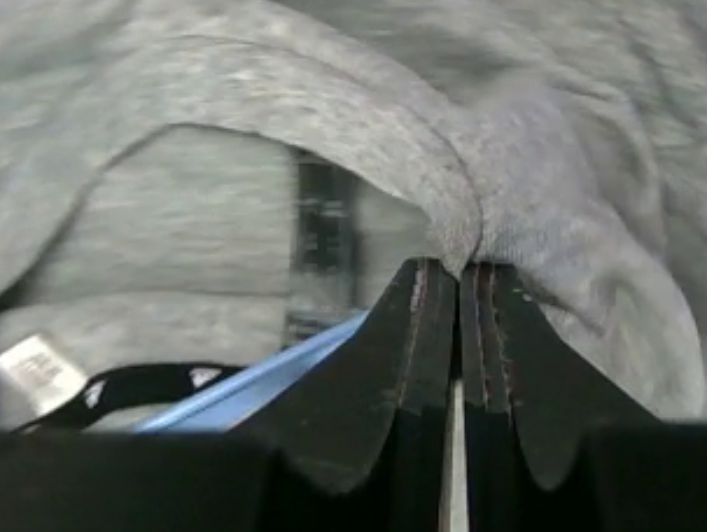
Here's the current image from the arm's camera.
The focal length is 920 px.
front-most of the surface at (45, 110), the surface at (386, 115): The surface at (386, 115)
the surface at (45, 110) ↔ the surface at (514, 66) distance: 12 centimetres
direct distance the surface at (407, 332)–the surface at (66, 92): 16 centimetres
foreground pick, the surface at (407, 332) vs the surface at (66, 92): The surface at (407, 332)
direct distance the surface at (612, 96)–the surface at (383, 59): 6 centimetres
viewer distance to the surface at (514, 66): 22 centimetres
